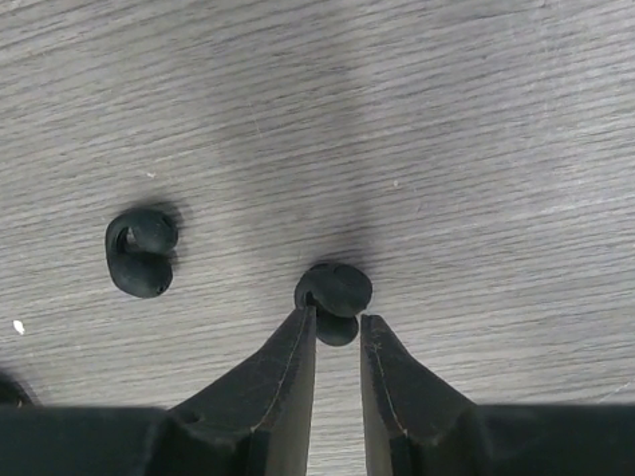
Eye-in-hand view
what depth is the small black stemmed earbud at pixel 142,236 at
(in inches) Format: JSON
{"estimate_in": 5.8}
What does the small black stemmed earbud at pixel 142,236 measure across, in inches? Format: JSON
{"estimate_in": 0.7}
